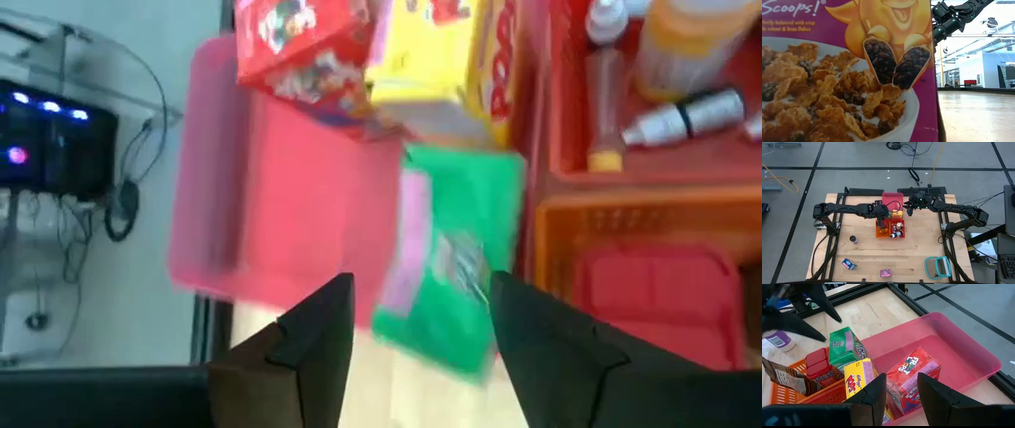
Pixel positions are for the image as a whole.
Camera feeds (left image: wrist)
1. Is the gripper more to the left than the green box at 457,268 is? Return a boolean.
true
